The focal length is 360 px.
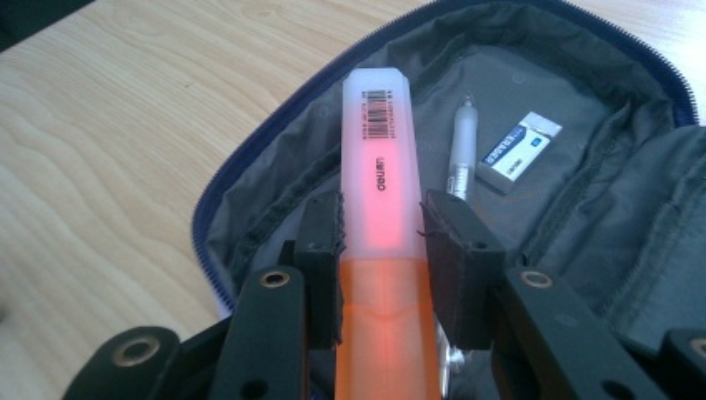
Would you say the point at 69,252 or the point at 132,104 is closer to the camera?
the point at 69,252

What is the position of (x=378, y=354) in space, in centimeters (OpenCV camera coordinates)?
(0.6, 3.4, 7.9)

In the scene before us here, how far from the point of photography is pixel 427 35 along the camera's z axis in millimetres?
192

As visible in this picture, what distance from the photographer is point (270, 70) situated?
0.246m

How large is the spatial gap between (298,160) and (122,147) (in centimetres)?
13.2

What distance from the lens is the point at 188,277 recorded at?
0.170 m

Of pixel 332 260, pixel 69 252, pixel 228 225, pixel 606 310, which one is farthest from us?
pixel 69 252

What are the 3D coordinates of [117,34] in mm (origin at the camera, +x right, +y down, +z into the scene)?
(-193, -136, 296)

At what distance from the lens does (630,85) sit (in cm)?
17.6

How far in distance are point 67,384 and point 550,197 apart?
0.223 meters

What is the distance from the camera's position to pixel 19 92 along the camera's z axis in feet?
0.872

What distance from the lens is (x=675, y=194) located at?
0.409 feet

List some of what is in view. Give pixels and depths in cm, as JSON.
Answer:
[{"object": "small white eraser", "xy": [522, 149], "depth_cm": 16.7}, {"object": "translucent pen", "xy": [462, 145], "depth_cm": 17.3}, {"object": "pink-and-orange highlighter", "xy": [378, 217], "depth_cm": 9.7}]

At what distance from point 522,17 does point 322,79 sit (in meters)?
0.117

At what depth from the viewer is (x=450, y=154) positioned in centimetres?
17.6

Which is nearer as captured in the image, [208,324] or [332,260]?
[332,260]

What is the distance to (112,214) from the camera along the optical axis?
7.68 inches

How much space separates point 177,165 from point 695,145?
0.244m
